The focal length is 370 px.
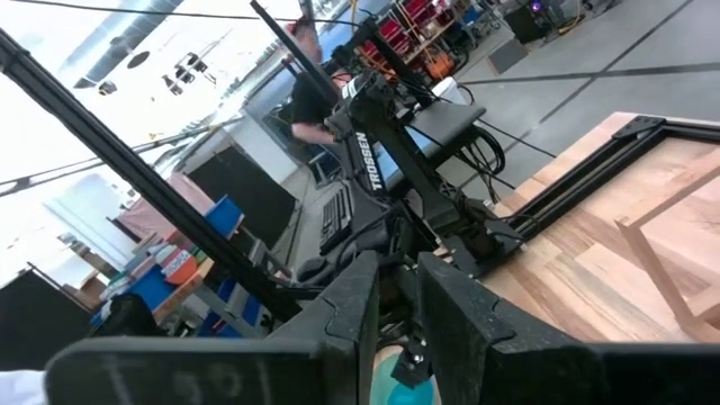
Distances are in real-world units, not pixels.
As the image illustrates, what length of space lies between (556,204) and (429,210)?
0.253 meters

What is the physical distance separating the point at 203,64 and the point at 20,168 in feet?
6.860

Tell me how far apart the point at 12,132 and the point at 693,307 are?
4.702 m

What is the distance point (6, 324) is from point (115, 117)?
237.3 cm

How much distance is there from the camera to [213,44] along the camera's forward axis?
4332 millimetres

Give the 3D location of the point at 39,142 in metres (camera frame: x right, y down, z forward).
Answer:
(-3.088, -0.605, 3.427)

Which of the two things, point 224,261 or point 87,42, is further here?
point 87,42

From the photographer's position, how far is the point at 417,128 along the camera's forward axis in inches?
52.48

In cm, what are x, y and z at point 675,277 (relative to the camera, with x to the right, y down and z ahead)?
(39.1, 9.0, 45.3)

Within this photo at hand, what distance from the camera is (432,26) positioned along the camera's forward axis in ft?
19.380

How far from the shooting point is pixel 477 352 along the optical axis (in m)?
0.060

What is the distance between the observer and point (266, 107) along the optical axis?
5.035 m

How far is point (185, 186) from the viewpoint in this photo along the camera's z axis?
3.616 meters

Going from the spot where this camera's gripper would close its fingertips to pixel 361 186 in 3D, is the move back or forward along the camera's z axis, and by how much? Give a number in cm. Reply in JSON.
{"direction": "forward", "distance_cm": 41.8}

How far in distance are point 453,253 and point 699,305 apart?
429 mm

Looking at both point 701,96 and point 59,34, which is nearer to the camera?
point 701,96

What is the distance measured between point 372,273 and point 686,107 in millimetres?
2906

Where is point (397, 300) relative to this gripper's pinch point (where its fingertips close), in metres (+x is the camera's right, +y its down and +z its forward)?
(0.030, 0.097, 0.334)

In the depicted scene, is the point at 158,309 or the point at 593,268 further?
the point at 158,309

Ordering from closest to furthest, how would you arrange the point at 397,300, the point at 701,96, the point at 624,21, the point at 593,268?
the point at 397,300, the point at 593,268, the point at 701,96, the point at 624,21

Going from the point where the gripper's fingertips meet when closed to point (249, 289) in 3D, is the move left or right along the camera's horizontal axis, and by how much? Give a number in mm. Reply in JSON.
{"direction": "left", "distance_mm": 225}

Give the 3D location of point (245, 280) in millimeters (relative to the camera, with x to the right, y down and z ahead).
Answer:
(-218, 137, 668)

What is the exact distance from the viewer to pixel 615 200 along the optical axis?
0.620 metres

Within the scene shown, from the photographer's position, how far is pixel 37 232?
3.300 m

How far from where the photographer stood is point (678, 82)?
94.71 inches

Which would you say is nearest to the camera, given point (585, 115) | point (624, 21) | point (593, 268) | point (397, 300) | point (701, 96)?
point (397, 300)

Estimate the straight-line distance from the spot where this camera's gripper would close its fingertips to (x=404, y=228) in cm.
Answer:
39.0
